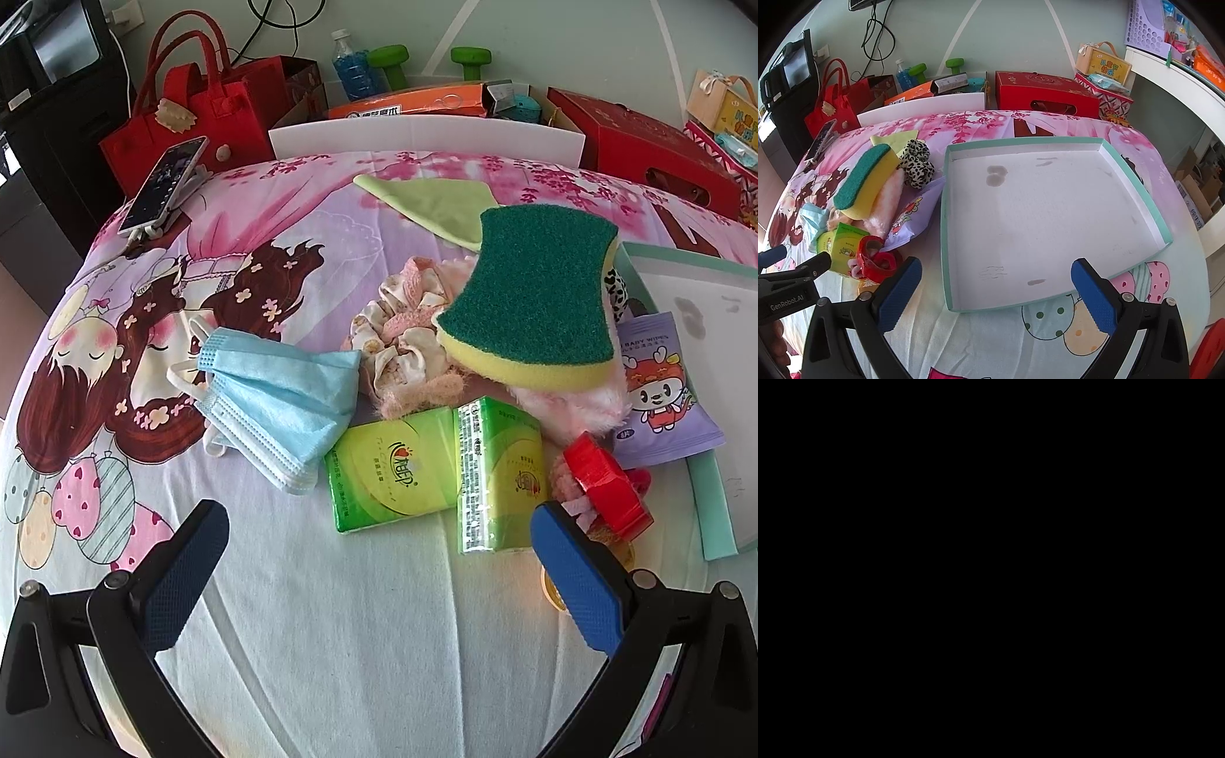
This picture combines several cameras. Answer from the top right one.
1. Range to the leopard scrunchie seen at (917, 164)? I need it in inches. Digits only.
8.5
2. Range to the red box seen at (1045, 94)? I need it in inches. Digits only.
17.4
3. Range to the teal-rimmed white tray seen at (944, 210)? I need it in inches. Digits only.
7.6
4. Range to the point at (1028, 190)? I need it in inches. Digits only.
9.6
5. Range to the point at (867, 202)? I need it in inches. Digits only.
6.3
